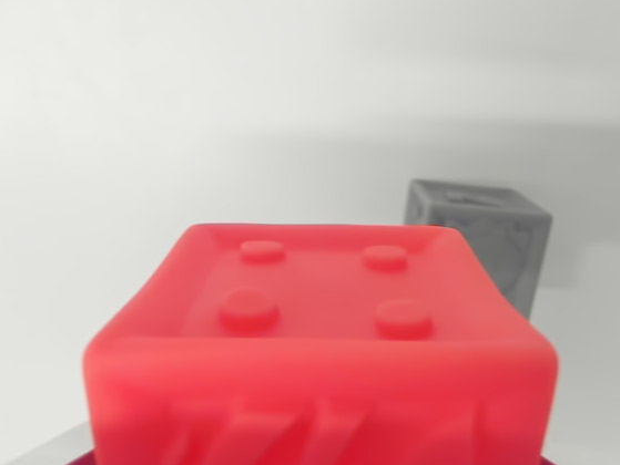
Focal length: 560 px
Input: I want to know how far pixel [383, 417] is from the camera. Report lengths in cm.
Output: 6.9
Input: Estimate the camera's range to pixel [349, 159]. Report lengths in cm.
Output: 29.1
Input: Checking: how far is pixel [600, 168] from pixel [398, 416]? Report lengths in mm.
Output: 265
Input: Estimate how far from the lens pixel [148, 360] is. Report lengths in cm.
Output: 6.7
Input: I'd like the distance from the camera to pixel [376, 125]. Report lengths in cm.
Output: 28.5
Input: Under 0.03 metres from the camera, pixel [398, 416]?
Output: nope
